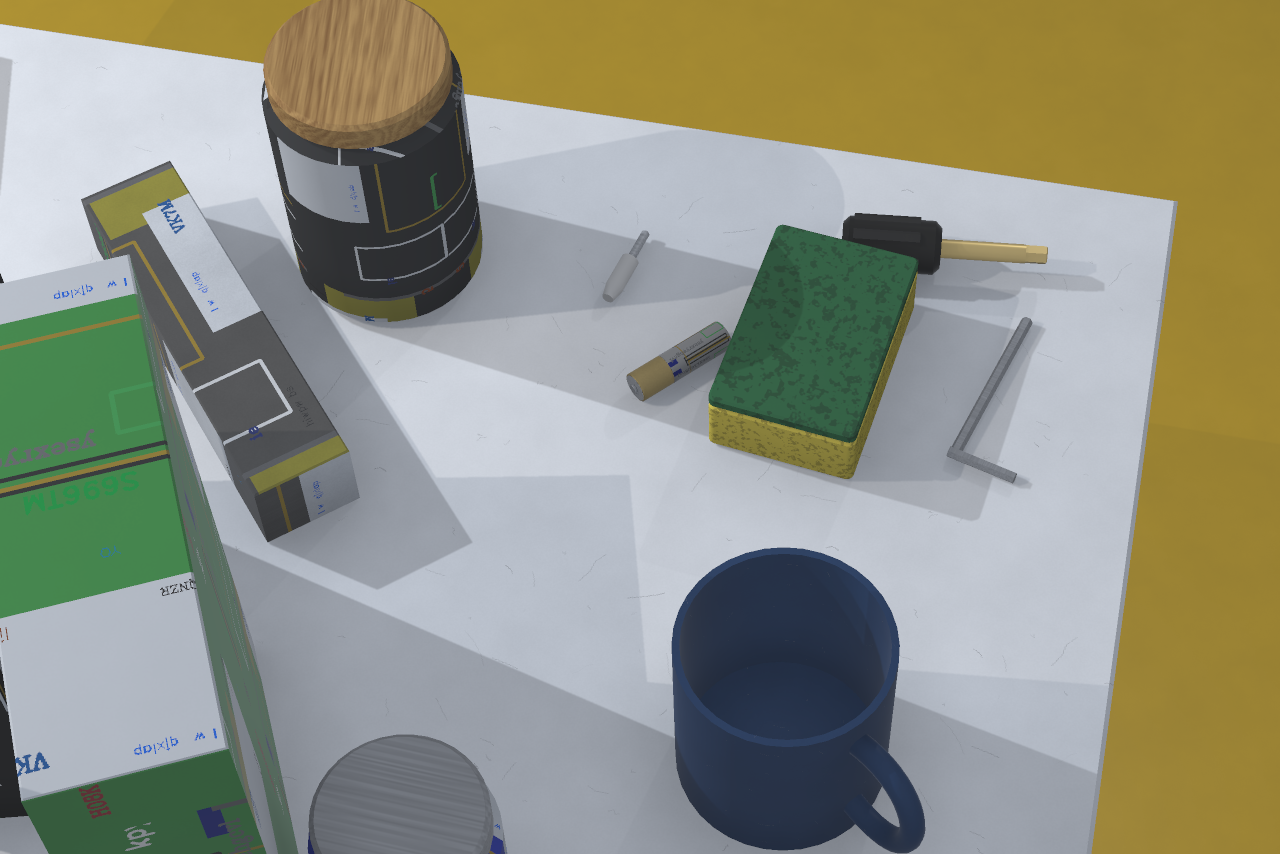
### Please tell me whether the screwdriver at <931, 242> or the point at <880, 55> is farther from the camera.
the point at <880, 55>

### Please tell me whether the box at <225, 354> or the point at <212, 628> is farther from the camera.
the box at <225, 354>

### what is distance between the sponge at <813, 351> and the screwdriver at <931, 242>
0.090 meters

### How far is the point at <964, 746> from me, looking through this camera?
1.028 meters

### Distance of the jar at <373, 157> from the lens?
1.060 meters

